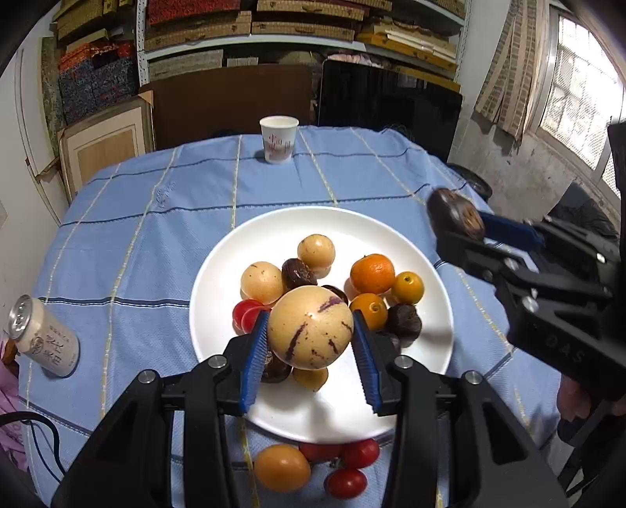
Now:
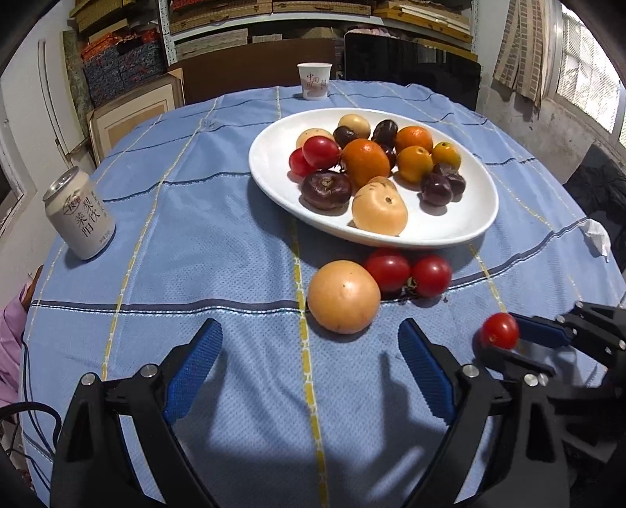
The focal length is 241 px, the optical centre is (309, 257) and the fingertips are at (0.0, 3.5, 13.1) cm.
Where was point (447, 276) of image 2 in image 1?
[374, 456]
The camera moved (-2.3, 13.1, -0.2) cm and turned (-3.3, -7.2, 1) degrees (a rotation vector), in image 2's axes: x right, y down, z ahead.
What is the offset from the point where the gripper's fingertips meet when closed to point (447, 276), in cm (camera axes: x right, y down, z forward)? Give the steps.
In image 1: (374, 456)
Lens distortion: too large to triangulate
Estimated depth ≈ 14.1 cm
Right of the camera ≈ 9.1 cm
Down from the camera ≈ 1.2 cm
From the fingertips = (right, down, depth) - fingertips = (9.1, 1.2, 14.1) - (0.0, 3.5, 13.1) = (9.1, -2.3, 1.0) cm
Is that point where the fingertips would close? no
